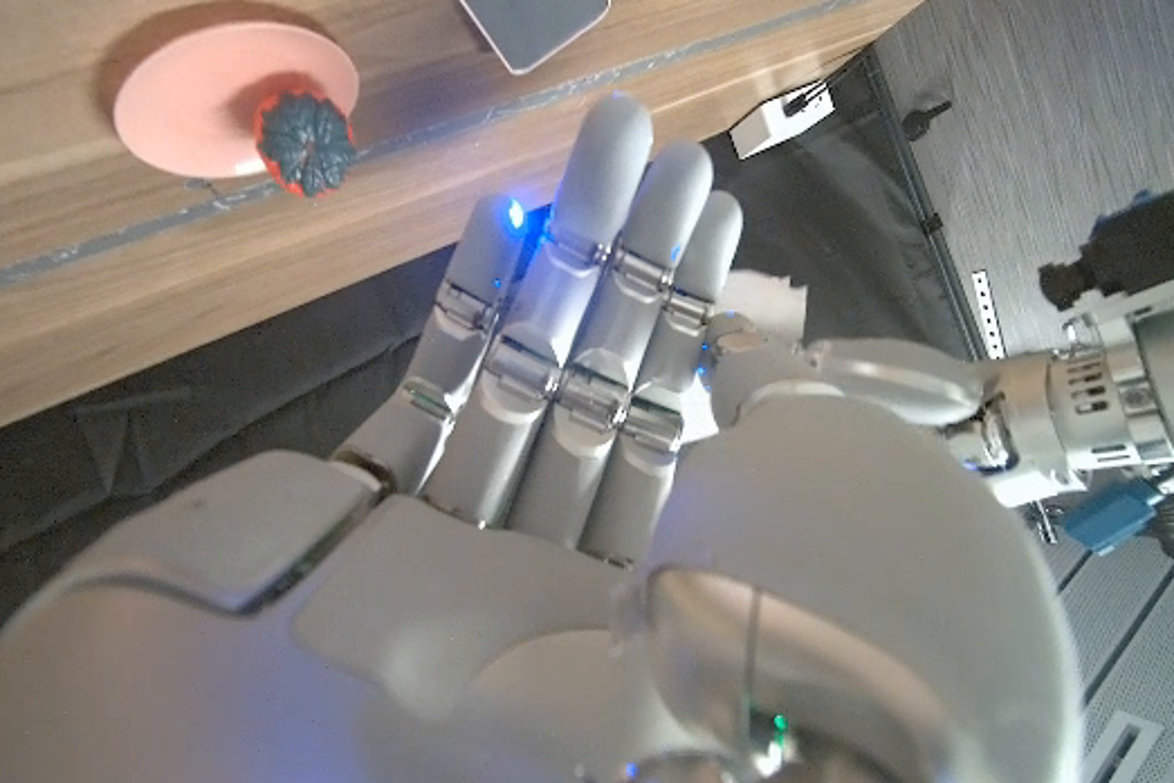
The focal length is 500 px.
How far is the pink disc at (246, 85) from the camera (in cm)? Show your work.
True span ≈ 9.4 cm
Opposite edges: (140, 156), (322, 36)
Span in pixels = √((322 − 140)² + (156 − 36)²) = 218 px
Distance from the camera = focal length × true span / span in pixels = 500 × 9.4 / 218 = 21.6 cm
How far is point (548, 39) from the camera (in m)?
0.306
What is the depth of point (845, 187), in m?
0.805
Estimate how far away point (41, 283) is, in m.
0.283
